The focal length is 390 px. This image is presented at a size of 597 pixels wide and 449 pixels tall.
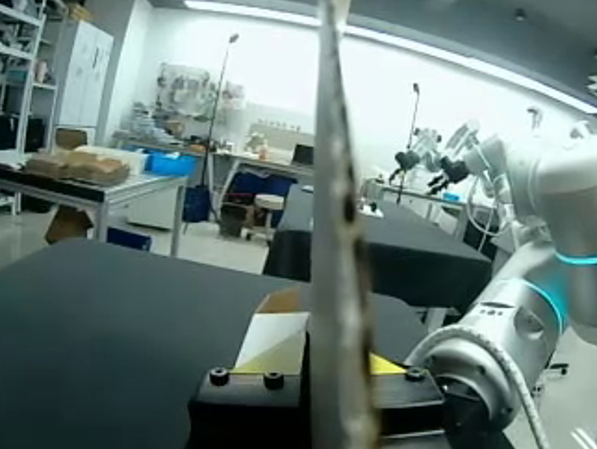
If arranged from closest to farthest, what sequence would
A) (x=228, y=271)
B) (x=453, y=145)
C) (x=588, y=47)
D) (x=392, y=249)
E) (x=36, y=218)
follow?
(x=228, y=271) → (x=392, y=249) → (x=453, y=145) → (x=36, y=218) → (x=588, y=47)

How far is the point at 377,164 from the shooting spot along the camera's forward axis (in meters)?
4.730

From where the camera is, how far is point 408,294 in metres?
1.202

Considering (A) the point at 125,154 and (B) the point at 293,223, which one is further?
(A) the point at 125,154

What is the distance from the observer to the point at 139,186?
59.77 inches

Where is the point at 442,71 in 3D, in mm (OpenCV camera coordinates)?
(1882, -1996, 4594)

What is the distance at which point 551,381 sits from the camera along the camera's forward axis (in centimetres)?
178.7

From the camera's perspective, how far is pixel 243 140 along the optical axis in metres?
4.629

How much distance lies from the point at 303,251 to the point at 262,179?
10.138 ft

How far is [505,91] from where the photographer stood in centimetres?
466.4

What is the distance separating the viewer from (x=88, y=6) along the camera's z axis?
3.637 metres

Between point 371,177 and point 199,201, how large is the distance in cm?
211.1

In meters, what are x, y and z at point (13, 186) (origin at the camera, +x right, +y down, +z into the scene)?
(-1.096, -0.125, 1.205)

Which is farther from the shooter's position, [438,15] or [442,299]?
[438,15]

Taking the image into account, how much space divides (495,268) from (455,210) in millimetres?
2245

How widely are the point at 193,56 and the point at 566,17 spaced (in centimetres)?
461.8

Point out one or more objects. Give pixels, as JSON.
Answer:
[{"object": "box wall", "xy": [340, 295]}]

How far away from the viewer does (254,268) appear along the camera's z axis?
9.852 ft
